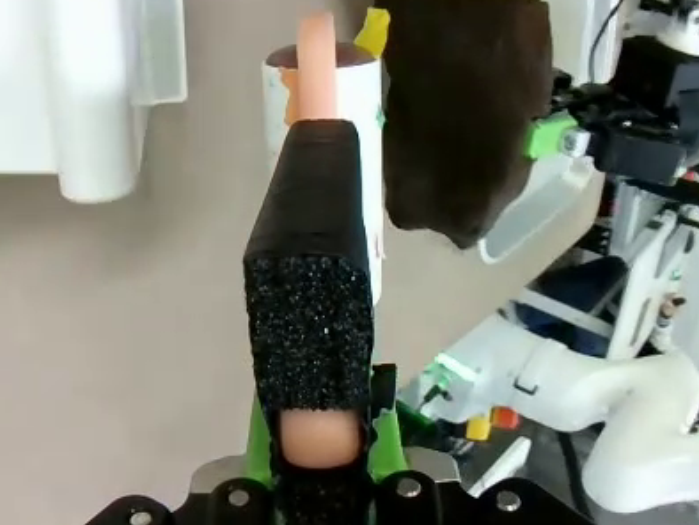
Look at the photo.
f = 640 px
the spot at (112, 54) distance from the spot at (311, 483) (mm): 135
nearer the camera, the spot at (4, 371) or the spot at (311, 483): spot at (311, 483)
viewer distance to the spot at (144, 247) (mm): 321
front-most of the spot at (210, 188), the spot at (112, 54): spot at (112, 54)
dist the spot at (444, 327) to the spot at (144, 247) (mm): 378
